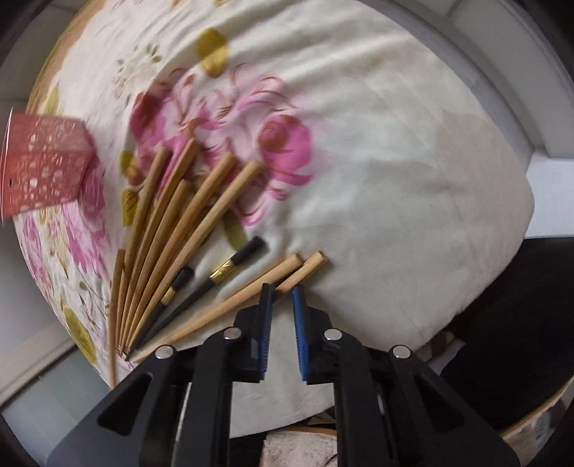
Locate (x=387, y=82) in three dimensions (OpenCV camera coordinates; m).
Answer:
(0.058, -0.087, 0.091)

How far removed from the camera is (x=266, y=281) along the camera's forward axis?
0.417 feet

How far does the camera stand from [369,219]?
113 millimetres

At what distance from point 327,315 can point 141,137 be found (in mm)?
167

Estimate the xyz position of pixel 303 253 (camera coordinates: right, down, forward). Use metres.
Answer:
(0.012, 0.009, 0.124)

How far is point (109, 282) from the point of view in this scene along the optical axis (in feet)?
0.544

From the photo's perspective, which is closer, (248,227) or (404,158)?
(404,158)

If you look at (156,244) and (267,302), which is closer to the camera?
(267,302)

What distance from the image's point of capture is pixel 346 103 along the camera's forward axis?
10.0cm

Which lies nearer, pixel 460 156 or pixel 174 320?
pixel 460 156

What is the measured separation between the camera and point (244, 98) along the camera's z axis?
10.9cm

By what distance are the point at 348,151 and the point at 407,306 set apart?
9.9cm

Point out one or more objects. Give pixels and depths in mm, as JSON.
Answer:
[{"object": "end chopstick", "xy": [314, 260], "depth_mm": 120}]

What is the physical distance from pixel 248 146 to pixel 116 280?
0.146 metres

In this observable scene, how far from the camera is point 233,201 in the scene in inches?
4.82

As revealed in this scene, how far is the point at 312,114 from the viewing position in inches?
4.14

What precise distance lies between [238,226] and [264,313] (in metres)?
0.055

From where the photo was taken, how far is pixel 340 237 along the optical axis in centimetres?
11.8
